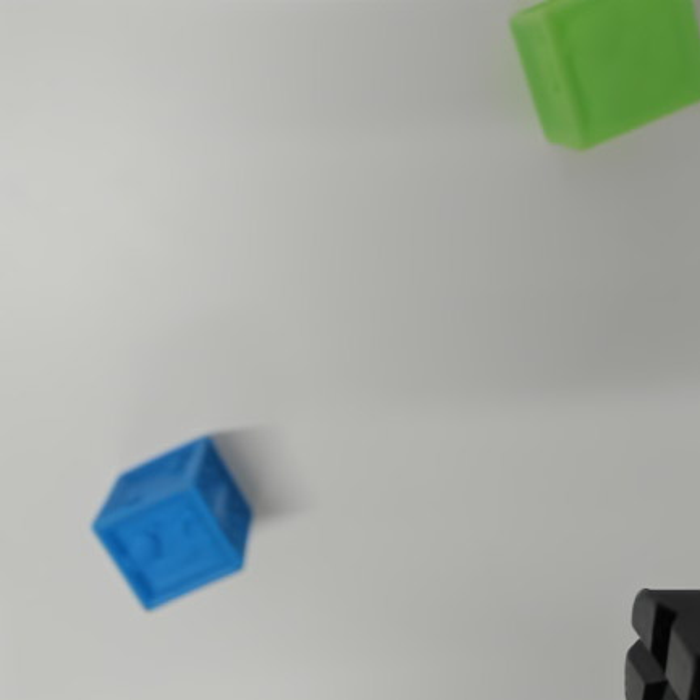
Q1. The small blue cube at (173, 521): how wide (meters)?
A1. 0.074

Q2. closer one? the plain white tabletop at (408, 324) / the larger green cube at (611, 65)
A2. larger green cube

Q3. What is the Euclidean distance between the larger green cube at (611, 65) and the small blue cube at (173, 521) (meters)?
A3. 0.267

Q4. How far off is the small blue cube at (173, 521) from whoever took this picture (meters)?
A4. 0.385

